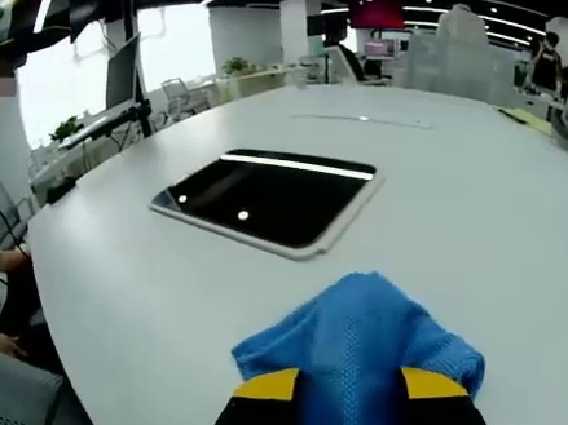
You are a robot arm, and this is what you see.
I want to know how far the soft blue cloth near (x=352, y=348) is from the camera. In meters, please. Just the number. 0.097
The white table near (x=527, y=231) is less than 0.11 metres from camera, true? no
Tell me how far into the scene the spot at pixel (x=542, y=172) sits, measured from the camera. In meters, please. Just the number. 0.269
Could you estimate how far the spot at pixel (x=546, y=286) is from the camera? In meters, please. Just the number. 0.122
